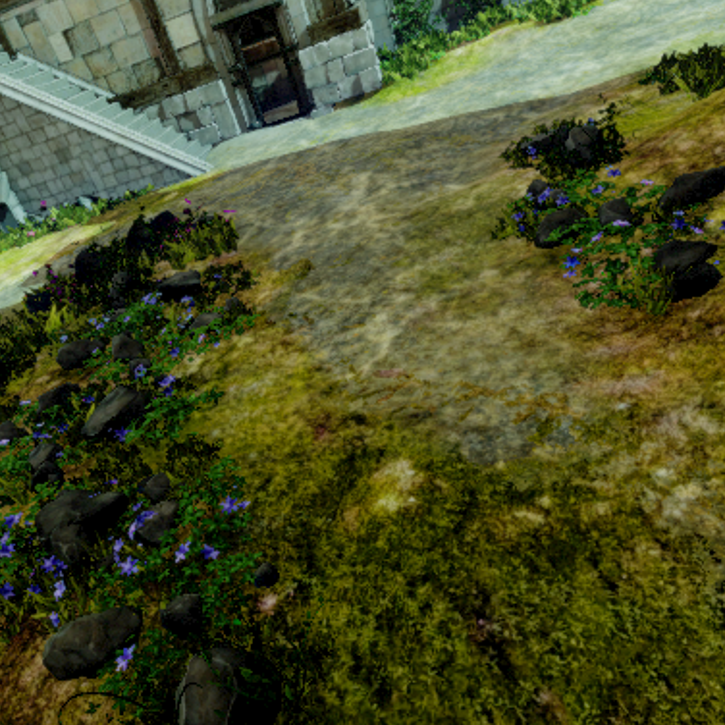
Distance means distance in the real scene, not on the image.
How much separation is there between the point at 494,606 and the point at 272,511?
1591 millimetres

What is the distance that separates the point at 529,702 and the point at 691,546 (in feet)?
3.63

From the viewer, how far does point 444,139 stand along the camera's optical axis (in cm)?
1087

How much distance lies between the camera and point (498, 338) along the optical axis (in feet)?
16.3

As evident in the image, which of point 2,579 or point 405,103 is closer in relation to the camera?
point 2,579

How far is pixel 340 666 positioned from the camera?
2.87 m

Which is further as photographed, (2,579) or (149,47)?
(149,47)

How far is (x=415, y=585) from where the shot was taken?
3.17 meters

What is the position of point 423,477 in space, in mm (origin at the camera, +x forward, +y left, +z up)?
(3851, -370, -732)

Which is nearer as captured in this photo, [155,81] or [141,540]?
[141,540]

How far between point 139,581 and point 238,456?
4.00 ft

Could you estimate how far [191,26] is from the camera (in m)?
15.2

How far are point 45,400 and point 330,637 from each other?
4.31m

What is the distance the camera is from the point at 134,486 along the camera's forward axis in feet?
14.7

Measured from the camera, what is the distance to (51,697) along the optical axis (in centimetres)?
313

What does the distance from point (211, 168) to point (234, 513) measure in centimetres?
1229

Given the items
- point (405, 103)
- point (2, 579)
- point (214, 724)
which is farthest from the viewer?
point (405, 103)

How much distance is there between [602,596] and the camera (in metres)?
2.85

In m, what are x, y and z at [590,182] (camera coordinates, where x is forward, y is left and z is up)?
(6.78, -2.35, 1.84)

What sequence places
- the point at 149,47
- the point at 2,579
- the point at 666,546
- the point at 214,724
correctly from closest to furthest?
the point at 214,724 < the point at 666,546 < the point at 2,579 < the point at 149,47

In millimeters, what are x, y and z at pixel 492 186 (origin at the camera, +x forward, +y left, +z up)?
(8046, -1592, 2162)

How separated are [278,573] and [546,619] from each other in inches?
57.6

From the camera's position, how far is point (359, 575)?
3313mm
